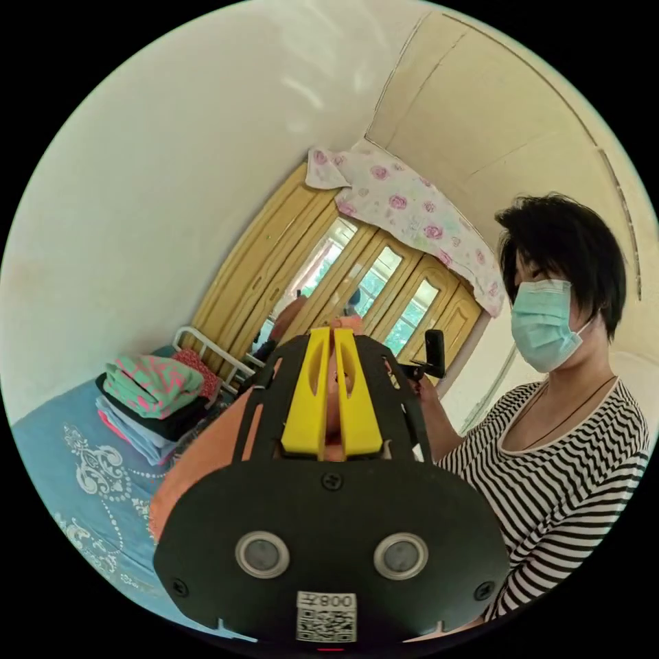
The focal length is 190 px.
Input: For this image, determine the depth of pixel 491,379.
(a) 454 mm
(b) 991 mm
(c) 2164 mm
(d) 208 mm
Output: (c)
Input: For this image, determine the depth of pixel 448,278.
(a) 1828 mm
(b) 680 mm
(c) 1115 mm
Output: (a)
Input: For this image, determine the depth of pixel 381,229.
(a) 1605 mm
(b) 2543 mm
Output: (a)
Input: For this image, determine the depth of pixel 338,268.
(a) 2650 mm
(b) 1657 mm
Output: (b)
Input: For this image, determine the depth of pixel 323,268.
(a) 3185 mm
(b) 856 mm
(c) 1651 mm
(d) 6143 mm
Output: (c)
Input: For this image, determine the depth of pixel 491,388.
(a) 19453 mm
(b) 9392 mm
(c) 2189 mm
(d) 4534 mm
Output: (c)
